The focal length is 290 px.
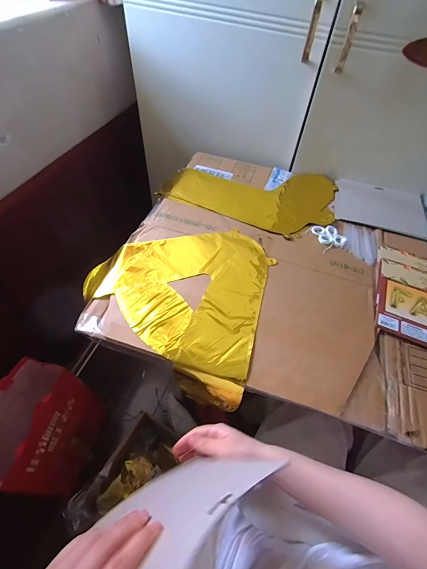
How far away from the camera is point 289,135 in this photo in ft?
2.415

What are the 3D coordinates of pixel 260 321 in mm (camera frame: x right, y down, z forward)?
(78, 61, 476)

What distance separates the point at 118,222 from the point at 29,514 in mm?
1282

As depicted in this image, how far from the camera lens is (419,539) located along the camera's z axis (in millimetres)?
318

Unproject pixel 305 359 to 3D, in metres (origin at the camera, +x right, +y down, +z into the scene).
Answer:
(0.141, 0.116, 0.439)

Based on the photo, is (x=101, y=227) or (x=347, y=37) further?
(x=101, y=227)

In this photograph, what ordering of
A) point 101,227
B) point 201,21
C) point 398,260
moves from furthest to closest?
point 101,227 > point 201,21 > point 398,260

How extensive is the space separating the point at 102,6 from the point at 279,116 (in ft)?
1.832

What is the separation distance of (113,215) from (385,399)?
957mm

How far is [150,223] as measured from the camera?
23.99 inches

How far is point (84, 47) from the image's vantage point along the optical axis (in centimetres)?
70.8

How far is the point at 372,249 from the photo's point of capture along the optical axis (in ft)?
1.969

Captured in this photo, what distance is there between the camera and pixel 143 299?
1.590 feet

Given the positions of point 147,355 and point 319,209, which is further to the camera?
point 319,209

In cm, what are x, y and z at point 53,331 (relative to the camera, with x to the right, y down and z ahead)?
(-55.1, 16.2, 98.0)

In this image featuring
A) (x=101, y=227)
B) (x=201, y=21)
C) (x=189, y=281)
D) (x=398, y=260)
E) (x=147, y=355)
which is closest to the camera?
(x=147, y=355)

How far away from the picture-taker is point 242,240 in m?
0.579

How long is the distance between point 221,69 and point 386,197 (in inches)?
20.84

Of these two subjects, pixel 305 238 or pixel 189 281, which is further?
pixel 305 238

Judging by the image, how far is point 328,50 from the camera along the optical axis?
0.574m

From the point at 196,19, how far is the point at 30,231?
2.336 ft

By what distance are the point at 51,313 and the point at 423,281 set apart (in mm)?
1058

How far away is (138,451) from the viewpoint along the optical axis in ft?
2.652
